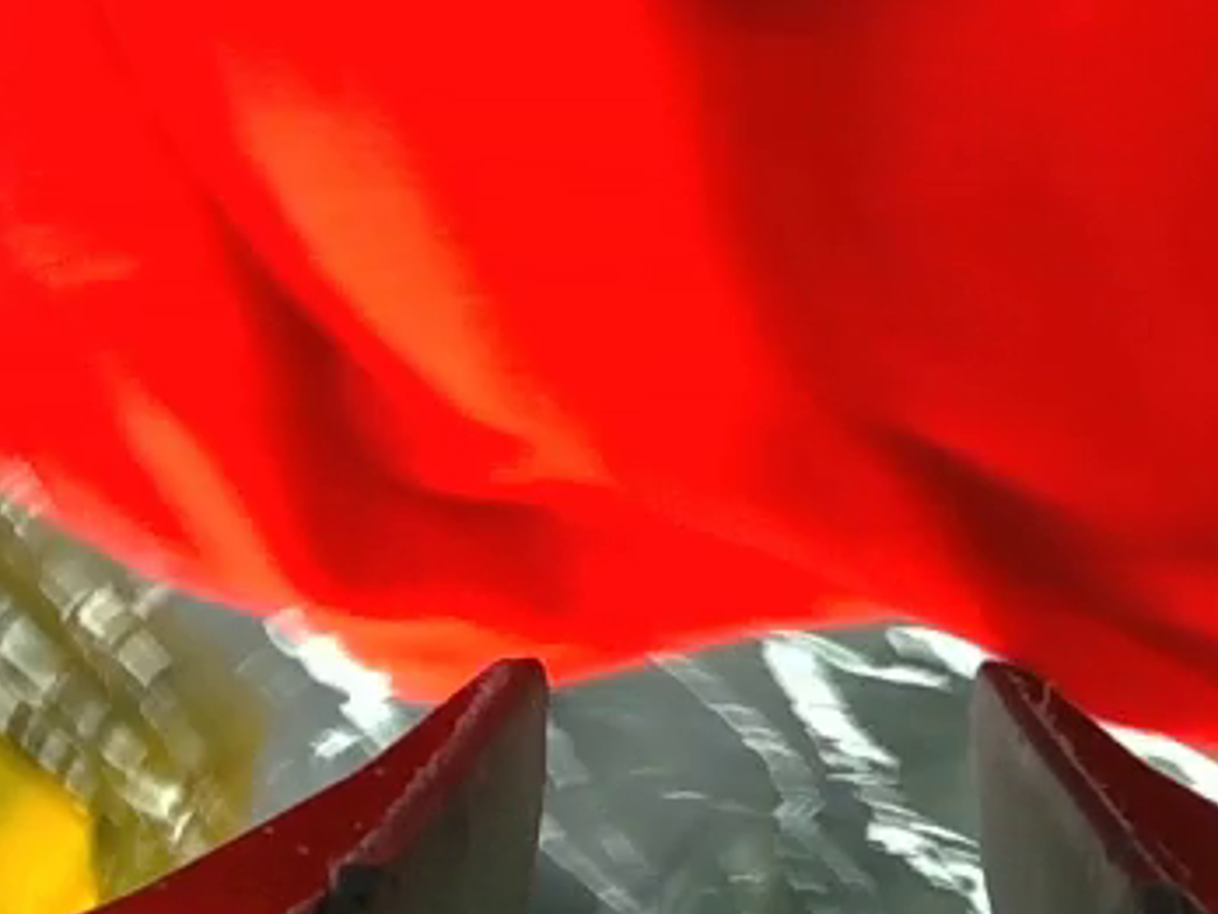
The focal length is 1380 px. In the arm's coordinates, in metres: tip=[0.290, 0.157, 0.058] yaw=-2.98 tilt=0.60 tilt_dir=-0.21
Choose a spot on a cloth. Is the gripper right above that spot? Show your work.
Cloth: at (285, 225)
Spot straight below the gripper: (853, 585)
Gap right in the picture ≈ -0.073 m
Gap up in the picture ≈ 0.033 m
Picture right, in the arm's axes = (cos(yaw), sin(yaw)) = (cos(-2.98), sin(-2.98)) = (-0.987, -0.161)
Picture up, in the arm's axes = (-sin(yaw), cos(yaw)) = (0.161, -0.987)
Move = gap right × picture right + gap up × picture up = -0.073 × (-0.987, -0.161) + 0.033 × (0.161, -0.987) = (0.077, -0.021) m
Target = tip + move = (0.290, 0.157) + (0.077, -0.021) = (0.367, 0.136) m
Length of the move = √(0.077² + (-0.021)²) = 0.080 m
Lined up (within 0.02 m)? 0.080 ≥ 0.02, so no
